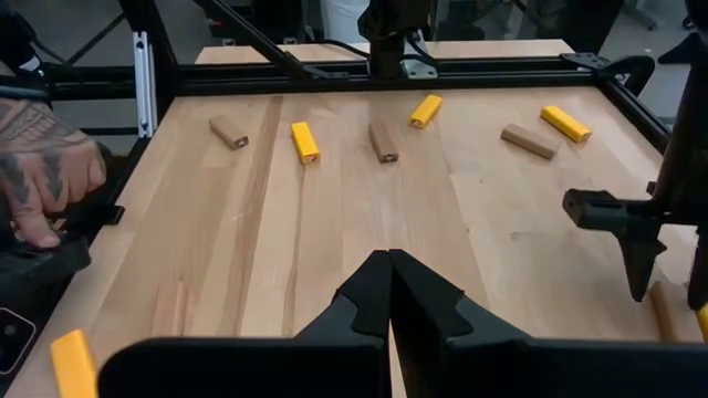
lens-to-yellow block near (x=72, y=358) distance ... 29 cm
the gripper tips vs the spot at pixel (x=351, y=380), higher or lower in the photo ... higher
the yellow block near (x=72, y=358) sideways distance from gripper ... 25 cm to the left
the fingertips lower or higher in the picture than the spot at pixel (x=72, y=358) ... higher
